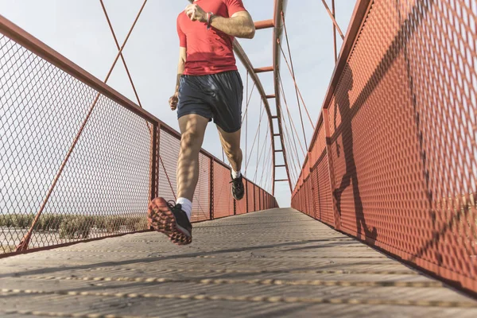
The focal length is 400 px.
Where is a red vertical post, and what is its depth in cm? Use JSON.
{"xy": [331, 165], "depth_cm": 341.0}
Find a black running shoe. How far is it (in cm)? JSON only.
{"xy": [170, 221], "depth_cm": 200.5}
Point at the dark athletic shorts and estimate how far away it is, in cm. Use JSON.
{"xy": [213, 98], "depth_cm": 246.3}
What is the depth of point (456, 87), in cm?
142.9
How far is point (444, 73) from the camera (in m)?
1.483
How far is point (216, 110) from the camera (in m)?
2.534
